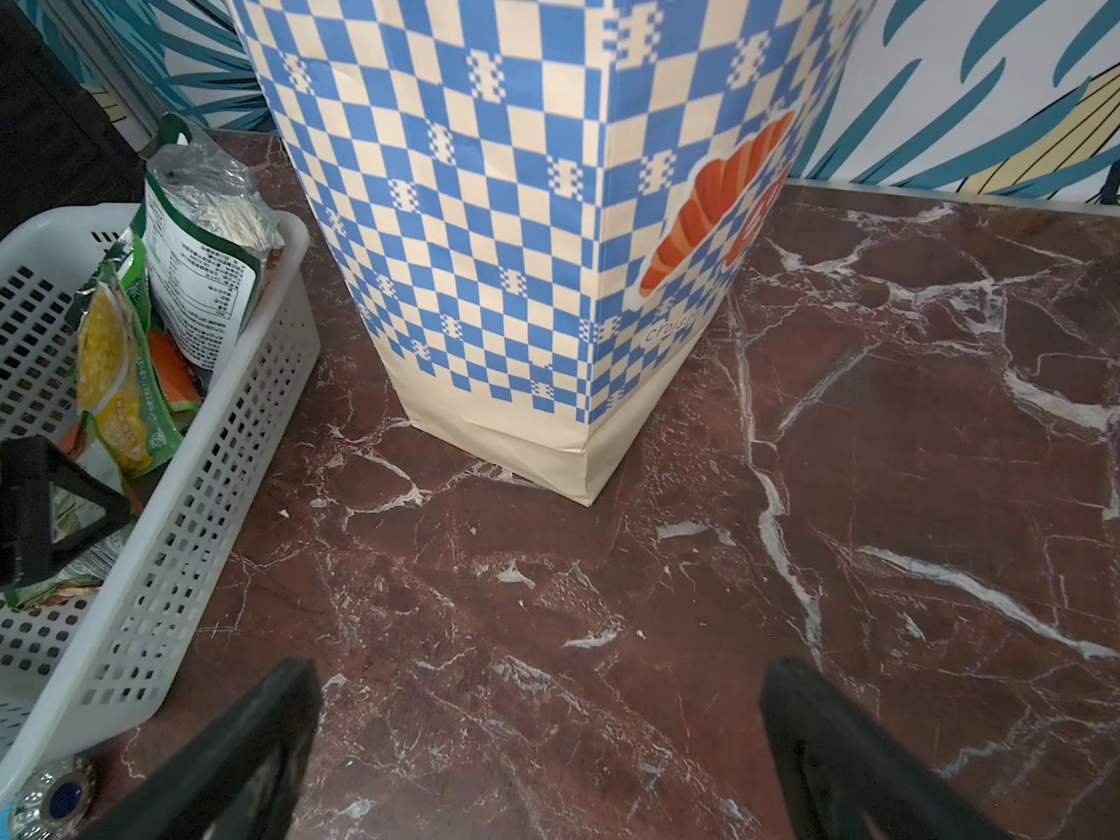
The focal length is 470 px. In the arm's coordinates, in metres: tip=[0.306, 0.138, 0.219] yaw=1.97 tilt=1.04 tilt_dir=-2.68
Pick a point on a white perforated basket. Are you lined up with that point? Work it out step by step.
White perforated basket: at (5, 689)
Where the gripper would land, going straight down: (577, 721)
Error right in the image ~ -0.377 m
Error up in the image ~ 0.012 m
Image right, in the arm's axes = (cos(yaw), sin(yaw)) = (cos(1.97), sin(1.97)) = (-0.389, 0.921)
Image up, in the arm's axes = (-sin(yaw), cos(yaw)) = (-0.921, -0.389)
Move = error right * image right + error up * image up = -0.377 * (-0.389, 0.921) + 0.012 * (-0.921, -0.389) = (0.136, -0.352) m
New position = tip + move = (0.306, 0.138) + (0.136, -0.352) = (0.442, -0.214) m
Distance to move = sqrt(0.136**2 + (-0.352)**2) = 0.377 m
Lined up (within 0.02 m)? 0.377 >= 0.02, so no
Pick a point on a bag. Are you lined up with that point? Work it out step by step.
Bag: at (542, 159)
Where the gripper would land, going straight down: (577, 721)
Error right in the image ~ 0.002 m
Error up in the image ~ 0.128 m
Image right, in the arm's axes = (cos(yaw), sin(yaw)) = (cos(1.97), sin(1.97)) = (-0.389, 0.921)
Image up, in the arm's axes = (-sin(yaw), cos(yaw)) = (-0.921, -0.389)
Move = error right * image right + error up * image up = 0.002 * (-0.389, 0.921) + 0.128 * (-0.921, -0.389) = (-0.119, -0.048) m
New position = tip + move = (0.306, 0.138) + (-0.119, -0.048) = (0.187, 0.090) m
Distance to move = sqrt((-0.119)**2 + (-0.048)**2) = 0.128 m
Lined up (within 0.02 m)? 0.128 >= 0.02, so no
